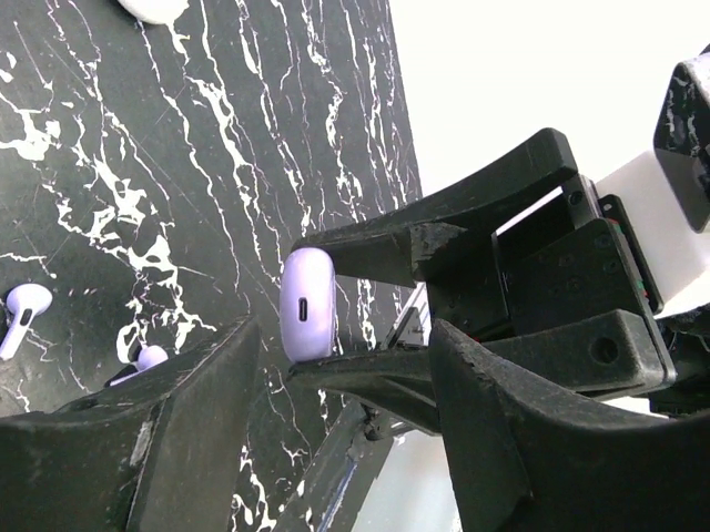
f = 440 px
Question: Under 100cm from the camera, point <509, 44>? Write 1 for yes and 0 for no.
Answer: 1

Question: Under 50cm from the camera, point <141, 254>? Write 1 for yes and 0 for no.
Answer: 1

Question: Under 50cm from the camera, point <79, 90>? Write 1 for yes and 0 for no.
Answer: 1

